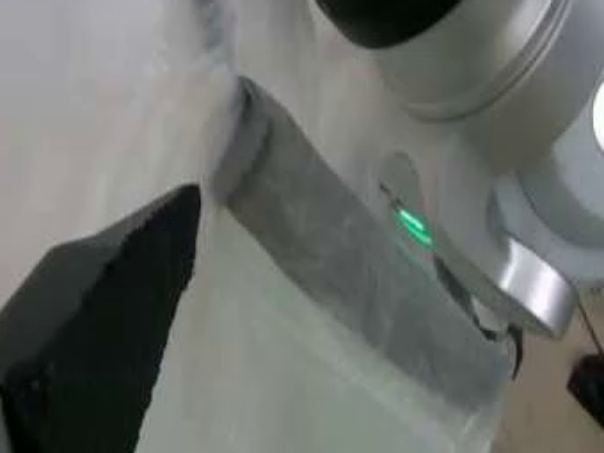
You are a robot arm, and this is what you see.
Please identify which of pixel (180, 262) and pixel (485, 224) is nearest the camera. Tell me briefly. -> Pixel (180, 262) is closer to the camera.
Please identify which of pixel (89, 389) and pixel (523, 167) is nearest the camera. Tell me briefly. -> Pixel (89, 389) is closer to the camera.
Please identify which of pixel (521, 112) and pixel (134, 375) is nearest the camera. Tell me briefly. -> Pixel (134, 375) is closer to the camera.
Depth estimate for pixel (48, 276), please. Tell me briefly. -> 96 millimeters, roughly.
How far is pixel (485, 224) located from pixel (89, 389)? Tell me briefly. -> Somewhere around 141 millimeters.
